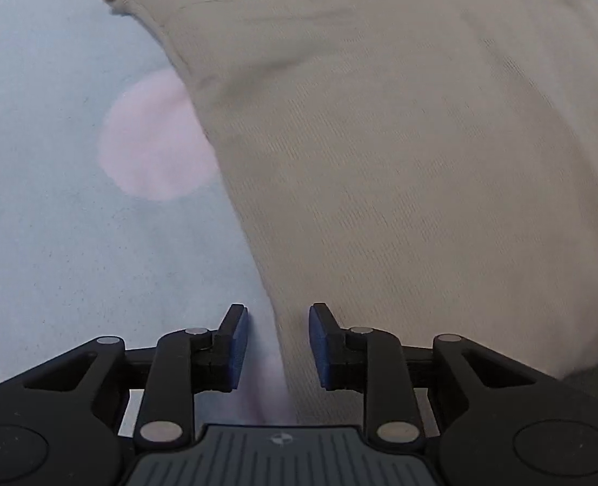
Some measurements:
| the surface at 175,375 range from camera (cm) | 8.0 |
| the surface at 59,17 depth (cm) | 18.9 |
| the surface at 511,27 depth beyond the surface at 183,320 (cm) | 5.4 |
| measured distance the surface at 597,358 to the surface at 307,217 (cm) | 18.3 |
